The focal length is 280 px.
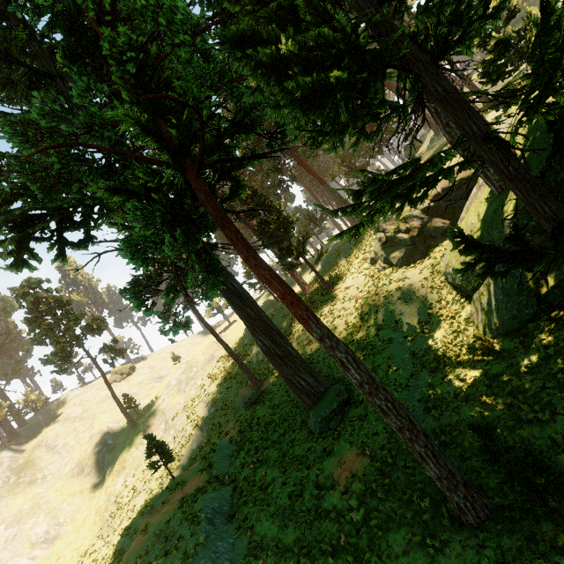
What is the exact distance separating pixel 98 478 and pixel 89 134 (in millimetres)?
41277

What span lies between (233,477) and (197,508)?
2.64 m

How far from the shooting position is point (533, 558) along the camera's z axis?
6.89 meters

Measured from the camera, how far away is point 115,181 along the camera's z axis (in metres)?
11.9

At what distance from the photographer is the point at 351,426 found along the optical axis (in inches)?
568

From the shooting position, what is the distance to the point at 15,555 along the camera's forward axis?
2828 centimetres

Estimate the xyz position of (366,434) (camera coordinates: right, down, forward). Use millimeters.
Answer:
(3952, 7180, 13242)

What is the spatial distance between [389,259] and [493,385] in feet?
41.2

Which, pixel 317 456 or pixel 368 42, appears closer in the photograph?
pixel 368 42

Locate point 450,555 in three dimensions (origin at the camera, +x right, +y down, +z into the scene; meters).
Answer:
(4.77, 7.73, 7.97)

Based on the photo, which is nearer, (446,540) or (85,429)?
(446,540)

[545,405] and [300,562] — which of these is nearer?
[545,405]

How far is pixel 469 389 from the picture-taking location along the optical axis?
1177cm

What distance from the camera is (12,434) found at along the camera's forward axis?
5084 cm

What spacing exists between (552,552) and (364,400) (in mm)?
8566

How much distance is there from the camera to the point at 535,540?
282 inches

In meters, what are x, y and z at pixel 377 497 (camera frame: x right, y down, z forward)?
(3.47, 7.82, 10.23)

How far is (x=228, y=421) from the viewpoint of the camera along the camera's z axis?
25.2 m

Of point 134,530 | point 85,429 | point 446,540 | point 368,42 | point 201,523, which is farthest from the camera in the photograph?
point 85,429

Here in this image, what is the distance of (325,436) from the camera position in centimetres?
1509

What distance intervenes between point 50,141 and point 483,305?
18886 millimetres

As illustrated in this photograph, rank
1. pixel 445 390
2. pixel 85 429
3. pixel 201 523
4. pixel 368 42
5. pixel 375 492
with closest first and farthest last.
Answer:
pixel 368 42 < pixel 375 492 < pixel 445 390 < pixel 201 523 < pixel 85 429

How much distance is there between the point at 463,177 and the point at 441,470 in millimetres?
18636
